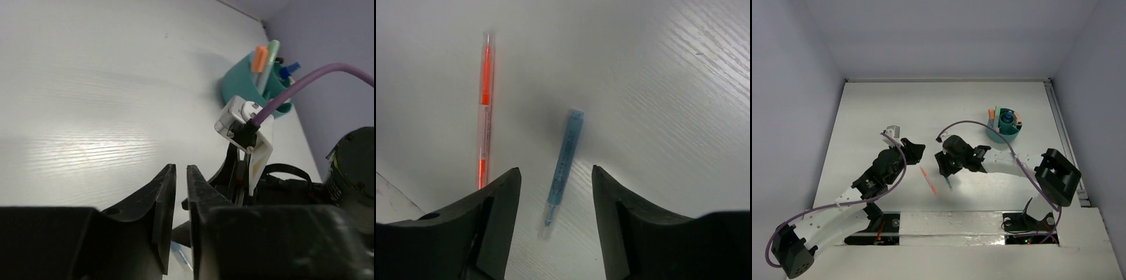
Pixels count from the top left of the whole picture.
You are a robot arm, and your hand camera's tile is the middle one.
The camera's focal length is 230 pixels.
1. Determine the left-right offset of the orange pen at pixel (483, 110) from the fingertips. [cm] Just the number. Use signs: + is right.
-6
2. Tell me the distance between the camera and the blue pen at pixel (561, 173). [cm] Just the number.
19
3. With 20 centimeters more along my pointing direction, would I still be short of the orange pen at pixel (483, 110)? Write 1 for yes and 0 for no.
0
